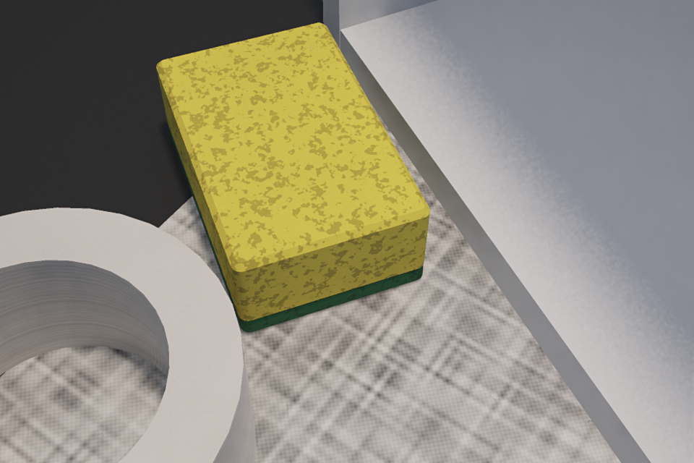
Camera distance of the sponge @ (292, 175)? Close to 30.6 centimetres.
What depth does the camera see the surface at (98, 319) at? I'd say 29.5 centimetres.
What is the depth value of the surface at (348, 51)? Roughly 38.5 centimetres.
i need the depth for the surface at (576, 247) Somewhere near 31.5 centimetres.
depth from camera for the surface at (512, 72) Roughly 37.0 centimetres.
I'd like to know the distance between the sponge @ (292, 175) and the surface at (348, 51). 9.8 centimetres
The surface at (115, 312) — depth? 28.9 centimetres or so.
